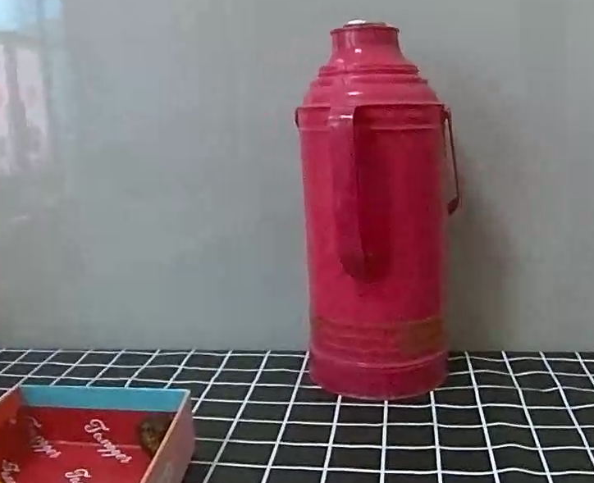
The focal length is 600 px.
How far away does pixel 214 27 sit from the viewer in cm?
70.3

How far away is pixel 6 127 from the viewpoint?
2.487 feet

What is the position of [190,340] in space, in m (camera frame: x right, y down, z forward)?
(-0.136, 0.126, 0.770)

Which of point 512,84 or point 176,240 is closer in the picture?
point 512,84

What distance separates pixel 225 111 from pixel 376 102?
0.234m

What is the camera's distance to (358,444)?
0.512 meters

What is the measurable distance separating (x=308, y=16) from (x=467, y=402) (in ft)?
1.504

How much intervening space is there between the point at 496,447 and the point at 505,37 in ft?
1.488

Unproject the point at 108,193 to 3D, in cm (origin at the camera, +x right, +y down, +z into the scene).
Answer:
(-23.5, -6.6, 75.5)

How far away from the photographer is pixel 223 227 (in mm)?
741

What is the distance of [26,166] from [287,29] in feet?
1.252

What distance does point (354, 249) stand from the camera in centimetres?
54.4

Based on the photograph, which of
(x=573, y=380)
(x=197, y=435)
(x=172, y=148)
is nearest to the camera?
(x=197, y=435)

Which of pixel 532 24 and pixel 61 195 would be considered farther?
pixel 61 195

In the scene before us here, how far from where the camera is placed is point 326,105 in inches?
22.10

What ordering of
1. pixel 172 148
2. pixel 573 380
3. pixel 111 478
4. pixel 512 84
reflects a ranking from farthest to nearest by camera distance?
pixel 172 148, pixel 512 84, pixel 573 380, pixel 111 478

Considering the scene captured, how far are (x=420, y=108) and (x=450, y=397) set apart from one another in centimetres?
28.3

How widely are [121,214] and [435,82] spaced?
41.4 cm

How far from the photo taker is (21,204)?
77.2 cm

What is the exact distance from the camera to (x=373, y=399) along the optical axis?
1.957 feet

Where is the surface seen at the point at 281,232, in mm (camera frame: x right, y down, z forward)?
(-18, -11, 733)

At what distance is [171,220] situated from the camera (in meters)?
0.749

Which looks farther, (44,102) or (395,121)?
(44,102)
